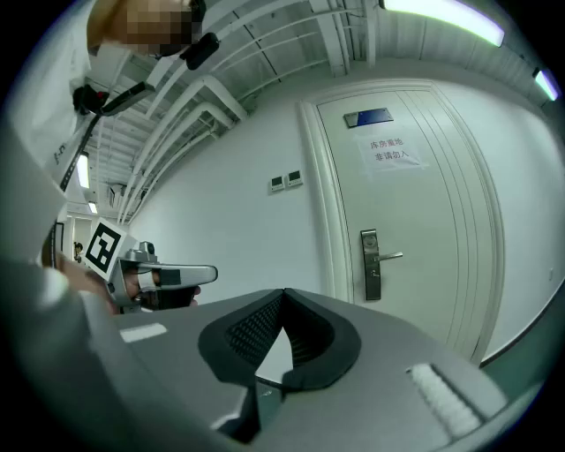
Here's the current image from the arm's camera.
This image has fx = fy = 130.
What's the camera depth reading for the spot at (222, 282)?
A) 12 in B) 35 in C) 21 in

B

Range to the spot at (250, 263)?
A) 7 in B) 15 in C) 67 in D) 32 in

D

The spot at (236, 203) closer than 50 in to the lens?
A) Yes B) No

A

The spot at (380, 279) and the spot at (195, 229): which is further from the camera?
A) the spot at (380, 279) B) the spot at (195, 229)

B

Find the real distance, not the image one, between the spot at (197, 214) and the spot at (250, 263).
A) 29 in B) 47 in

A

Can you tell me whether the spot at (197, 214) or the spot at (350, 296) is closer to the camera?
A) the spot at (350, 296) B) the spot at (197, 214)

A

